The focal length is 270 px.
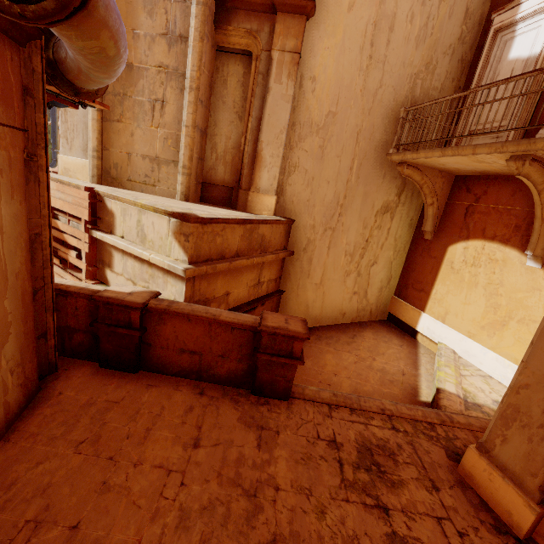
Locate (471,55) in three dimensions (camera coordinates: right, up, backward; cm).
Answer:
(539, 585, -735)

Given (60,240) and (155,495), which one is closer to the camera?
(155,495)

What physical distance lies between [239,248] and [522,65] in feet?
25.1

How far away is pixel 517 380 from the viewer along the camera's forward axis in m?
3.07

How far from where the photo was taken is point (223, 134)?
7.42 metres

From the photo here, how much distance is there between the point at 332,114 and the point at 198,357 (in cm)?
669

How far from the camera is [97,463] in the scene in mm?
2844

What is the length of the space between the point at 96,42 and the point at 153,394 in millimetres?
3911

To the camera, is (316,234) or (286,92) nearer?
(286,92)

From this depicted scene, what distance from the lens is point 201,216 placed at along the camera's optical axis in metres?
4.71

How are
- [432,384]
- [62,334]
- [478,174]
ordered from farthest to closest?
[478,174] → [432,384] → [62,334]

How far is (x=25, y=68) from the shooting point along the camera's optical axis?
2.75 m

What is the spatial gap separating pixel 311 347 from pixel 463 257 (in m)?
4.71

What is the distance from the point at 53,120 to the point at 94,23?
7793 millimetres

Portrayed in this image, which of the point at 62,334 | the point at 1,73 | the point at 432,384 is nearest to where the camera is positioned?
the point at 1,73

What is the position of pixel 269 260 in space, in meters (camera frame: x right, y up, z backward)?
(-0.08, 0.29, -6.92)

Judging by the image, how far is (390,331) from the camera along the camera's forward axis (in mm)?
8820

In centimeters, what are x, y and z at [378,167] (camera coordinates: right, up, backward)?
(304, 300, -776)

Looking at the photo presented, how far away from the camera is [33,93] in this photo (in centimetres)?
287

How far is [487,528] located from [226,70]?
9594 mm

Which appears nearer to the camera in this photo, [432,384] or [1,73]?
[1,73]

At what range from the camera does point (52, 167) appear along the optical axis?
778 centimetres

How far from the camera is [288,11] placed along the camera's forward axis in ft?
20.0
